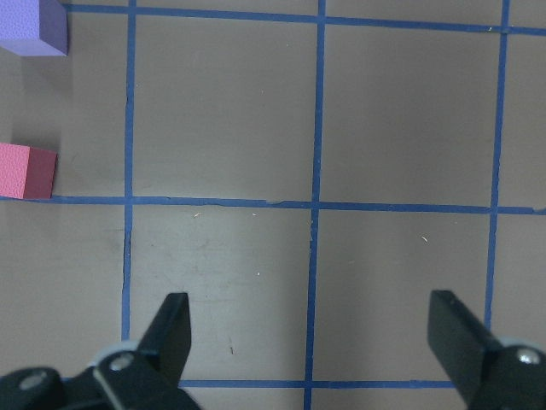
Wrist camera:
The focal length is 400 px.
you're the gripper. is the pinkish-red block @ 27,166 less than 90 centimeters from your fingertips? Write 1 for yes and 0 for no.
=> 1
